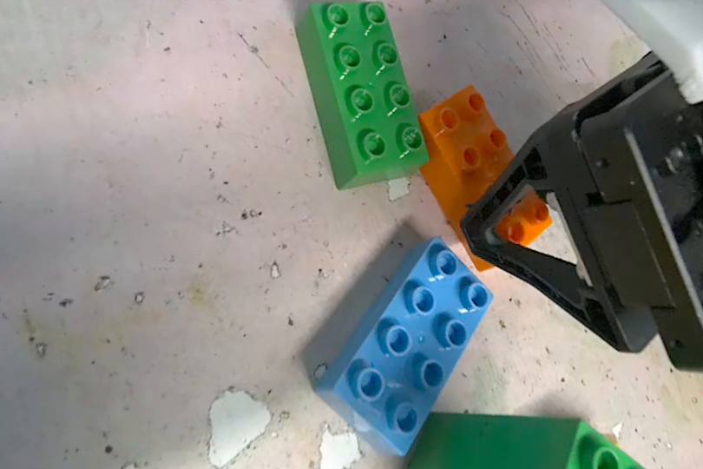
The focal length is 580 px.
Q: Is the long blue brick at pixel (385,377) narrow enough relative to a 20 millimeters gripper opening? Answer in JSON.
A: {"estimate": false}
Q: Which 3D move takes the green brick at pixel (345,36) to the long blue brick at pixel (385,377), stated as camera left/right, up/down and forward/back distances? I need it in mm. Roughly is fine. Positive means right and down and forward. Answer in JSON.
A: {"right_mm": 16, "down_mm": 108, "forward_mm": -32}
